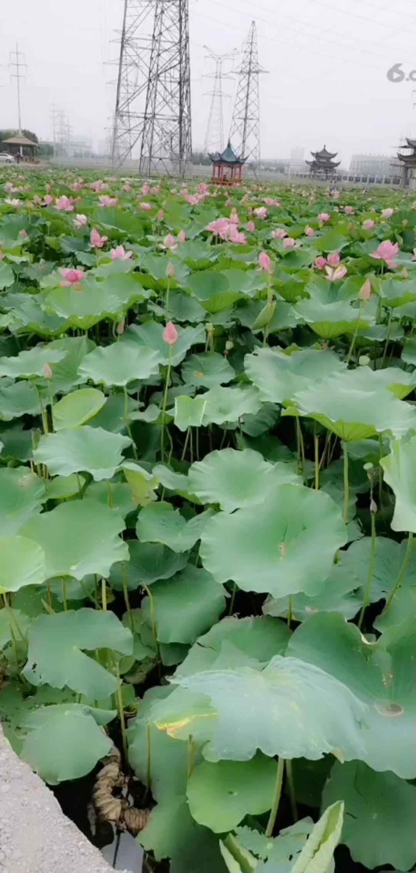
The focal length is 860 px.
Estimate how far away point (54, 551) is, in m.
2.776
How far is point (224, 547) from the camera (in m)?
2.551
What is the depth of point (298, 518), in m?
2.587
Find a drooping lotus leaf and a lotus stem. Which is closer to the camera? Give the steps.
Drooping lotus leaf: at (276, 712), depth ≈ 179.1 cm
Lotus stem: at (275, 796), depth ≈ 203.7 cm
Comparison: 179.1 < 203.7
Answer: drooping lotus leaf
